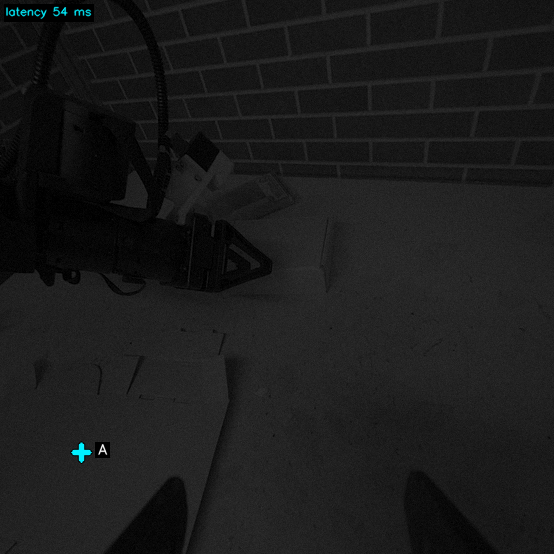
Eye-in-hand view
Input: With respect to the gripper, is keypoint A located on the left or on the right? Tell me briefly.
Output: That's left.
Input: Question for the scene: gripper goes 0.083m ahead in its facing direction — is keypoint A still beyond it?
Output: yes
